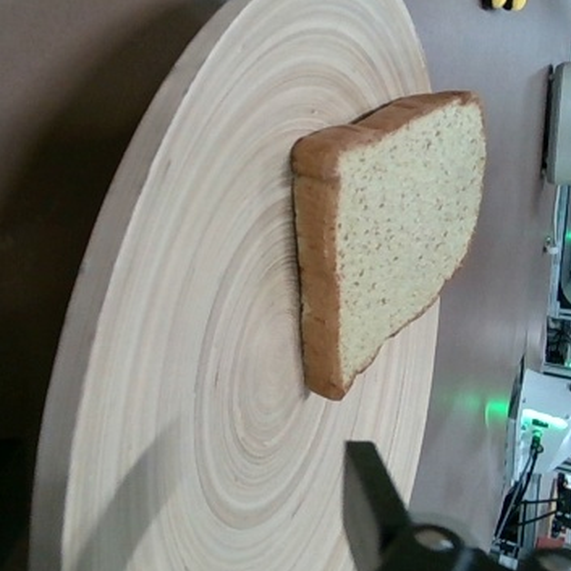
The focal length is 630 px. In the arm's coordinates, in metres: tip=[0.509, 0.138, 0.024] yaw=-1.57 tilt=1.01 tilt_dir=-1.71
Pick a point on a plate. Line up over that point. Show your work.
Plate: pixel (220, 364)
Where the gripper would land: (151, 448)
Offset right in the picture ~ 0.048 m
Offset up in the picture ~ 0.003 m
Picture right, in the arm's axes = (cos(yaw), sin(yaw)) = (cos(-1.57), sin(-1.57)) = (0.001, -1.000)
Picture up, in the arm's axes = (-sin(yaw), cos(yaw)) = (1.000, 0.001)
Move = offset right * picture right + offset up * picture up = 0.048 * (0.001, -1.000) + 0.003 * (1.000, 0.001) = (0.003, -0.048) m
New position = tip + move = (0.509, 0.138) + (0.003, -0.048) = (0.512, 0.090) m
Length of the move = sqrt(0.003**2 + (-0.048)**2) = 0.048 m
Lined up already (within 0.02 m)? 0.048 >= 0.02, so no
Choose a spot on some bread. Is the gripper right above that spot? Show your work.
Bread: pixel (398, 219)
Where the gripper would land: (151, 448)
Offset right in the picture ~ 0.152 m
Offset up in the picture ~ 0.038 m
Picture right, in the arm's axes = (cos(yaw), sin(yaw)) = (cos(-1.57), sin(-1.57)) = (0.001, -1.000)
Picture up, in the arm's axes = (-sin(yaw), cos(yaw)) = (1.000, 0.001)
Move = offset right * picture right + offset up * picture up = 0.152 * (0.001, -1.000) + 0.038 * (1.000, 0.001) = (0.038, -0.152) m
New position = tip + move = (0.509, 0.138) + (0.038, -0.152) = (0.547, -0.014) m
Length of the move = sqrt(0.038**2 + (-0.152)**2) = 0.157 m
Lined up (within 0.02 m)? 0.157 >= 0.02, so no
